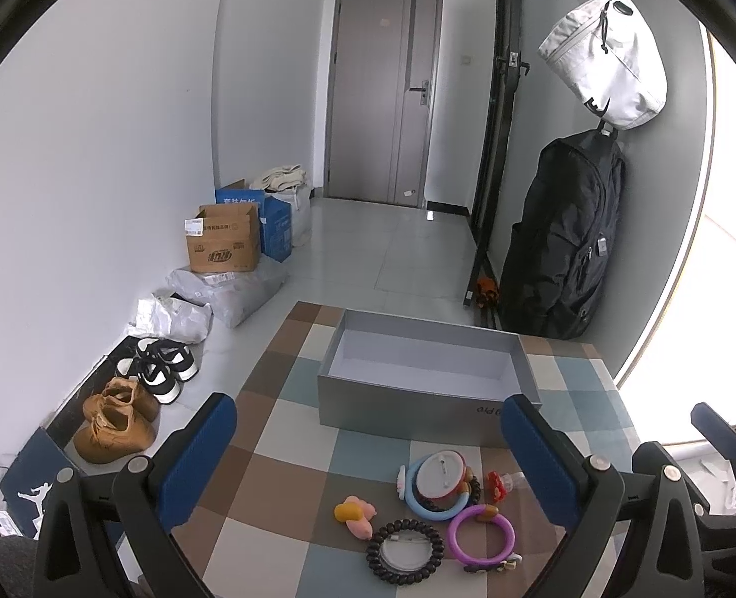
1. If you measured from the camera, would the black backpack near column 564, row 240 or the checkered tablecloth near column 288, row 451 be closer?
the checkered tablecloth
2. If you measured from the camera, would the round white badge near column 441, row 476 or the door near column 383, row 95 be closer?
the round white badge
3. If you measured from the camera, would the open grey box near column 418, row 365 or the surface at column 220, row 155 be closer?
the open grey box near column 418, row 365
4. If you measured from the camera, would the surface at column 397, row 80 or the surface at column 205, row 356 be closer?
the surface at column 205, row 356
